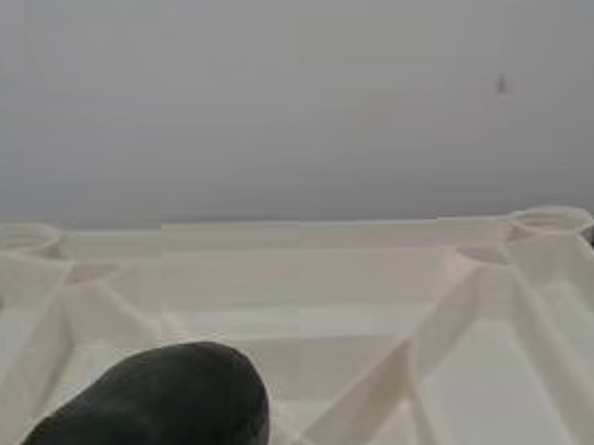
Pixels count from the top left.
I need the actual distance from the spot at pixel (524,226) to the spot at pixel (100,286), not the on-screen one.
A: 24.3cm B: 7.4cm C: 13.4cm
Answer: A
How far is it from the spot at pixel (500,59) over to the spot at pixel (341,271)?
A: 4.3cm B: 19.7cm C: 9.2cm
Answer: B
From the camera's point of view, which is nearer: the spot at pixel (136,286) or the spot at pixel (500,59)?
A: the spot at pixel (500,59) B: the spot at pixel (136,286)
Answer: B
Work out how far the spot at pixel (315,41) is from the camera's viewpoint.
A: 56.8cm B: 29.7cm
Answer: A
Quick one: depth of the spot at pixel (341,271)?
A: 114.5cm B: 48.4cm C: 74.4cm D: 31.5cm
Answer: B
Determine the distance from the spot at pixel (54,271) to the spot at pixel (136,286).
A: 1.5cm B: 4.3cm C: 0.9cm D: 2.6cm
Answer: B
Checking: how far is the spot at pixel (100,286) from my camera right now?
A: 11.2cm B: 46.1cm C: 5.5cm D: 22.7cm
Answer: B
